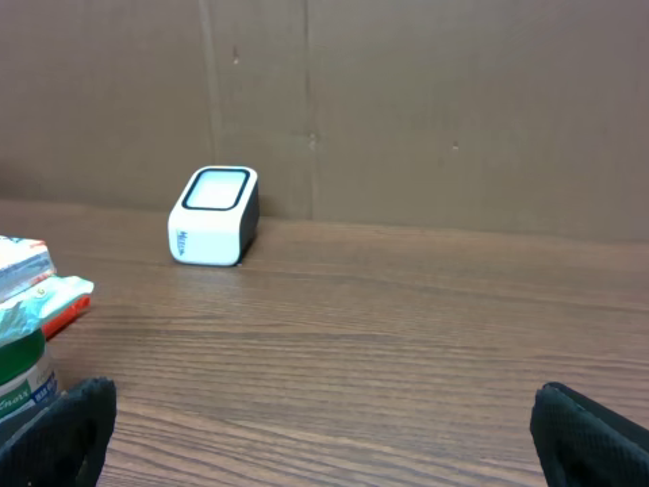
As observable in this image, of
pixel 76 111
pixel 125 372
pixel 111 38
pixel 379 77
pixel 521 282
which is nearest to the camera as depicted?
pixel 125 372

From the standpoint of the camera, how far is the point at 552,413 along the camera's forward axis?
0.284 feet

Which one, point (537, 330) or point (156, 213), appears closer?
point (537, 330)

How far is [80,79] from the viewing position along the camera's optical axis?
0.652 metres

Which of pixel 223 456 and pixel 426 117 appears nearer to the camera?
pixel 223 456

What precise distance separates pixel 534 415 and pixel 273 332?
333mm

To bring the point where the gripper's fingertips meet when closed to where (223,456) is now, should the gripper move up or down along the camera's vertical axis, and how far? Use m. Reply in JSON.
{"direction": "down", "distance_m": 0.107}

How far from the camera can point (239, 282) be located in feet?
1.623

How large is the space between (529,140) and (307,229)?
1.018 ft

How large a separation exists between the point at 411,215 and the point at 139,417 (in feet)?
1.407

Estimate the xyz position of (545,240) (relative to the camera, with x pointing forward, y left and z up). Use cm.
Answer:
(57.6, -29.2, 0.5)

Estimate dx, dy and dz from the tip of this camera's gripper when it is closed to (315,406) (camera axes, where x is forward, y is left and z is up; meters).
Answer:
(0.234, 0.006, -0.088)

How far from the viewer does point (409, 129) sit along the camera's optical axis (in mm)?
571

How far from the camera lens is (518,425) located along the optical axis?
309 mm

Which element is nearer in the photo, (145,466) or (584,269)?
(145,466)

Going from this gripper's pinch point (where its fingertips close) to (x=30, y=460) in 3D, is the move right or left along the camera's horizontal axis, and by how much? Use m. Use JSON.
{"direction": "left", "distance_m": 0.047}

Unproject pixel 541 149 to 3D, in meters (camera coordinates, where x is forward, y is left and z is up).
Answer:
(0.544, -0.271, 0.117)

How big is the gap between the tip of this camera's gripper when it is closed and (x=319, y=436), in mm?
233

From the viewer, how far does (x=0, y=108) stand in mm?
710

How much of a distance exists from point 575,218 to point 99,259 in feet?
2.021

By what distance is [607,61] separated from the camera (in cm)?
48.8

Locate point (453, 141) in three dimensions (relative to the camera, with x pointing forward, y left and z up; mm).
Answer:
(564, -167, 132)

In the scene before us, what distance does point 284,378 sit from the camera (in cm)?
35.7

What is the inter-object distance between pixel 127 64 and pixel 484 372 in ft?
2.004

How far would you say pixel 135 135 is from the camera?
669mm

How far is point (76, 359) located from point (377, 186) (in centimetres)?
41.4

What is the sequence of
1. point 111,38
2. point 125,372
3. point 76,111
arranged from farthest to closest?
point 76,111 > point 111,38 > point 125,372
